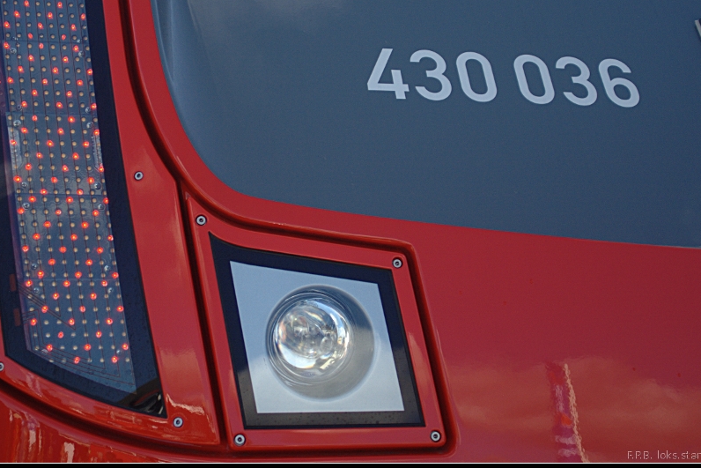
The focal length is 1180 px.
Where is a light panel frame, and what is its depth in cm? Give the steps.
Pixel: (322, 260)
Endpoints: (187, 202), (417, 447)
Size in the image = sqrt((417 - 187)^2 + (447 - 202)^2) = 336 px
Real size: about 28.4 cm
Distance from the camera = focal length * real size / size in the image = 1180 * 28.4 / 336 = 99.7 cm
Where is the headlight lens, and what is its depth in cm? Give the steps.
Pixel: (320, 342)
Endpoints: (295, 292), (344, 392)
Size in the image = sqrt((344 - 295)^2 + (392 - 292)^2) = 111 px
Real size: about 9.5 cm
Distance from the camera = focal length * real size / size in the image = 1180 * 9.5 / 111 = 101.0 cm
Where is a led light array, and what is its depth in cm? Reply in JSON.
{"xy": [57, 168], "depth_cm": 101.6}
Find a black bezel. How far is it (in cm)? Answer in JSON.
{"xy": [114, 179], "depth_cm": 101.7}
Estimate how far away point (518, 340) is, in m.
1.03
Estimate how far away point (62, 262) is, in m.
0.99
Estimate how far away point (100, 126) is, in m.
1.03
